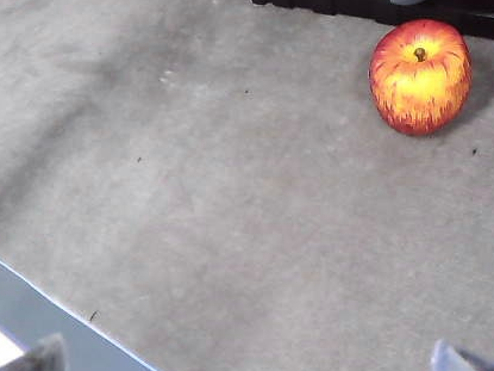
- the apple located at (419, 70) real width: 67 mm
